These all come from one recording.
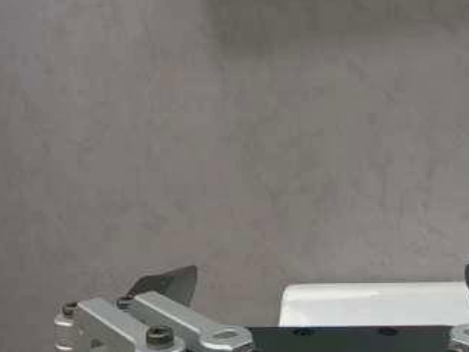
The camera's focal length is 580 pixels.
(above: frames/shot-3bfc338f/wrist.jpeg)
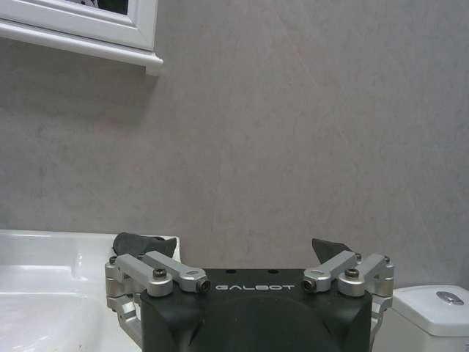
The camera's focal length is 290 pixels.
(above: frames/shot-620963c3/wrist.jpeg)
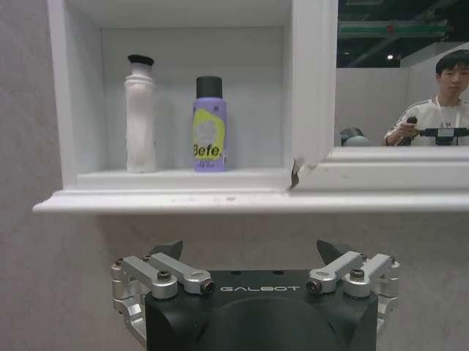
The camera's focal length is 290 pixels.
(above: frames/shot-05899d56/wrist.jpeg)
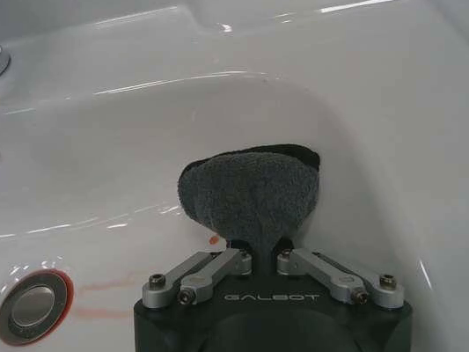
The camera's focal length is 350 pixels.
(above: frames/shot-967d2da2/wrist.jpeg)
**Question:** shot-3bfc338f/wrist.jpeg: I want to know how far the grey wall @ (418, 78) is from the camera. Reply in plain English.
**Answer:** I'd say 52.6cm.

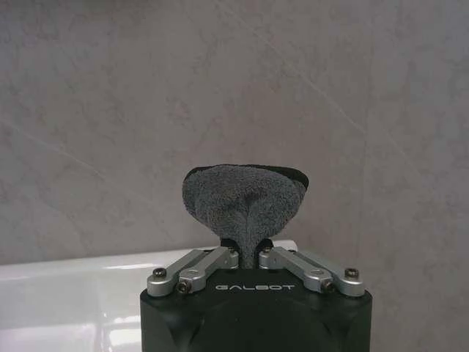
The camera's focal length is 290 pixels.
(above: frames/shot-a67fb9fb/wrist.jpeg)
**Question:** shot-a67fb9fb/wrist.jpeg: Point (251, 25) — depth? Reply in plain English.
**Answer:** The depth is 25.6cm.

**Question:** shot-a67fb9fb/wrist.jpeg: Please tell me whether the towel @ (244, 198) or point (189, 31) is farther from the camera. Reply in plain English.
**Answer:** Point (189, 31) is further.

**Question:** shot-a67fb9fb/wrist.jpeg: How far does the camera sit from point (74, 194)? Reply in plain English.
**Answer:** Maybe 30.1cm.

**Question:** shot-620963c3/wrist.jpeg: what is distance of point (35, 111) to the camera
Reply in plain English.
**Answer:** Roughly 57.5cm.

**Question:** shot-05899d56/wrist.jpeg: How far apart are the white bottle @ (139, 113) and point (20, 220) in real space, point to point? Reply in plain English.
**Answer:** That's roughly 29.3cm.

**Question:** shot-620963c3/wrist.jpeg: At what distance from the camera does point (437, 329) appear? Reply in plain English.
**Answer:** Roughly 75.9cm.

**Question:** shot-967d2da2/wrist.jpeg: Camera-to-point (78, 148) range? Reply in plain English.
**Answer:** Maybe 27.1cm.

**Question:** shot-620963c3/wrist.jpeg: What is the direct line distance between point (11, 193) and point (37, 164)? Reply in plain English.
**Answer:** It comes to 8.0cm.

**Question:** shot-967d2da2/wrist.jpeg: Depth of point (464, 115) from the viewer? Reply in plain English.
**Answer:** Estimated at 18.9cm.

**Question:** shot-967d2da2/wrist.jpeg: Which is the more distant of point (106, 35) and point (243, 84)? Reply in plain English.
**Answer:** It's point (106, 35).

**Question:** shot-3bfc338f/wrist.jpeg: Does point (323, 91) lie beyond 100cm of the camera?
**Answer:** No.

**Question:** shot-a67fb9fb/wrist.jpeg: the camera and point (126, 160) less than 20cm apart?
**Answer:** No.

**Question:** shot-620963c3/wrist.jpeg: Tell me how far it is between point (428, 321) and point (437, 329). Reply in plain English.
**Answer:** Around 2.6cm, point to point.

